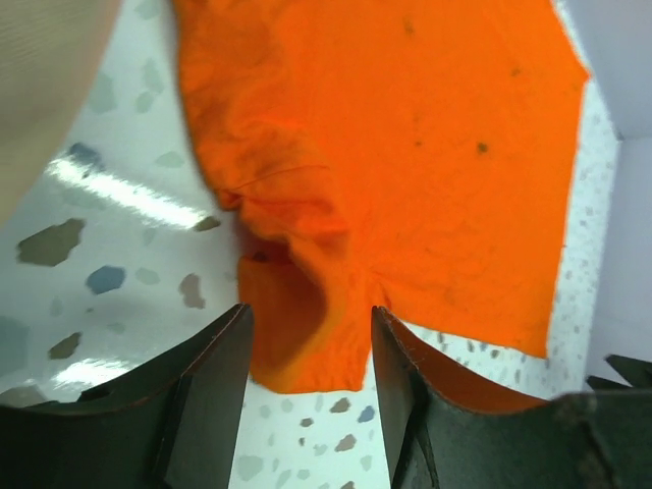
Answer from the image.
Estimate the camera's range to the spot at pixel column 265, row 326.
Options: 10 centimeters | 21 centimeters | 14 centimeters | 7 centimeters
21 centimeters
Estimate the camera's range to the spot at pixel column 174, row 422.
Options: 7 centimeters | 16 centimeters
7 centimeters
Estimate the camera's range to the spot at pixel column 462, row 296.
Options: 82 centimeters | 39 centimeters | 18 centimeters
39 centimeters
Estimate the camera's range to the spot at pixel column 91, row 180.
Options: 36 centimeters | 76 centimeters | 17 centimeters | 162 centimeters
17 centimeters
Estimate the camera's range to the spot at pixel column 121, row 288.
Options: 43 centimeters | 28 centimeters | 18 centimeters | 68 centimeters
18 centimeters
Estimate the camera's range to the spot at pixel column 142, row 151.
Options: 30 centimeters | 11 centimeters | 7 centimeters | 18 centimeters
18 centimeters
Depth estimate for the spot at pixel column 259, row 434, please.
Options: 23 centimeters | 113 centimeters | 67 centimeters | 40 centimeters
23 centimeters
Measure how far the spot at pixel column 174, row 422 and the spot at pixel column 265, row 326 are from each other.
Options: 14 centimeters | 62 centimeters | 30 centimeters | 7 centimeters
14 centimeters
